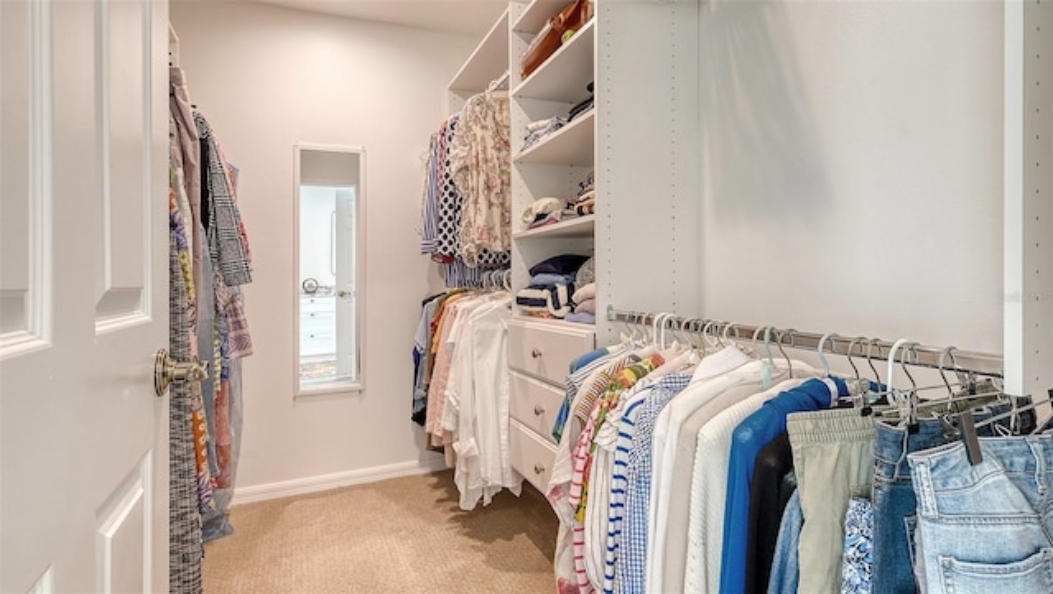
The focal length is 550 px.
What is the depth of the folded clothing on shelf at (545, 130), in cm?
203.1
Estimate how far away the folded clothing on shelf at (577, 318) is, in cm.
170.7
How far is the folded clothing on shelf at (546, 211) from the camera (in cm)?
200.0
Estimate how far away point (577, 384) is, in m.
1.39
